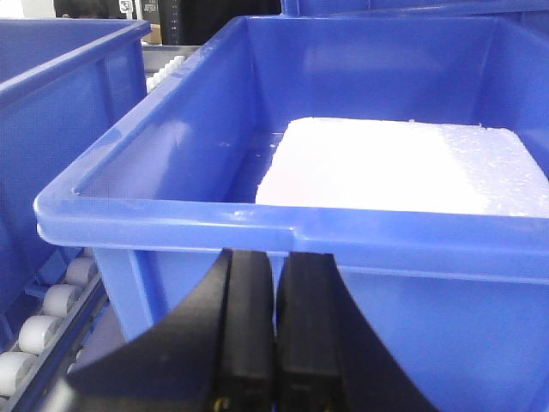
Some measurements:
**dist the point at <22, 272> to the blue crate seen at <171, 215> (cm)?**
About 25.9 cm.

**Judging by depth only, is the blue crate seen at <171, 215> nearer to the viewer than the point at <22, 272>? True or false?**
True.

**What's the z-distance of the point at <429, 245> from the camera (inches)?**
About 6.0 in.

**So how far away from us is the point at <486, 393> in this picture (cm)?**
About 21.8 cm.

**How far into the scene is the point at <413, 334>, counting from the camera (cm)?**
About 19.7 cm.

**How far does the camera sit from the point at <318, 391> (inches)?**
About 2.9 in.

